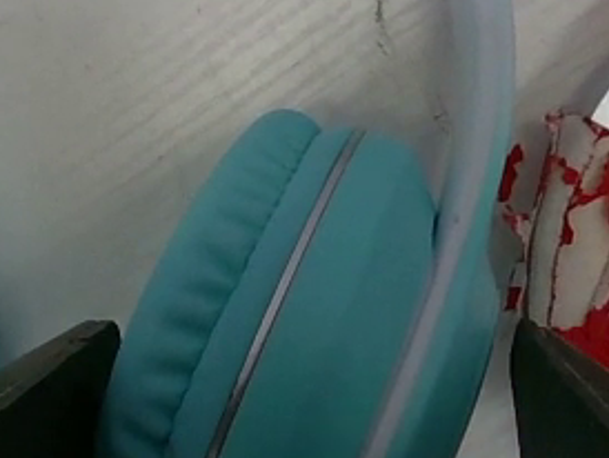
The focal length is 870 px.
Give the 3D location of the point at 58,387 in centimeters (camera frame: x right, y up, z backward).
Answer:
(-3.4, -2.2, -12.2)

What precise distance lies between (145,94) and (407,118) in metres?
0.06

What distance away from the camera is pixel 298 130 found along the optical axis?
0.14m

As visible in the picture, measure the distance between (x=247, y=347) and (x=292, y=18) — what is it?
0.09 m

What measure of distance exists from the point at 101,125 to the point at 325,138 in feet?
0.24

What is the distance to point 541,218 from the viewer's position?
0.17 meters

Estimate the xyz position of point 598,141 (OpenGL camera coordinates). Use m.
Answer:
(0.056, 0.017, -0.164)

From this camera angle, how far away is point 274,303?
120mm

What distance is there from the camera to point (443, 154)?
190 mm

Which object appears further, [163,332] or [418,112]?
[418,112]

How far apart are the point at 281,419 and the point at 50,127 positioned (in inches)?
4.17

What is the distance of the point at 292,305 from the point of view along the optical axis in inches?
4.79

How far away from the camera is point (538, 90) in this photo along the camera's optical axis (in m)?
0.19

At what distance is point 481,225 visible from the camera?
143 millimetres

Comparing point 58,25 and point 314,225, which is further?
point 58,25

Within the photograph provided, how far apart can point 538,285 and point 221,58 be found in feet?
0.27

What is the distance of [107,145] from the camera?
0.20m

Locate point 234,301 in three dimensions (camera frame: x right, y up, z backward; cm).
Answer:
(-0.9, -1.0, -12.0)

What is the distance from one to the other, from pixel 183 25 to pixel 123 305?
0.210ft

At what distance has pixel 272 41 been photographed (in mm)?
189

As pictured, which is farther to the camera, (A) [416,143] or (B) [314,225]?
(A) [416,143]
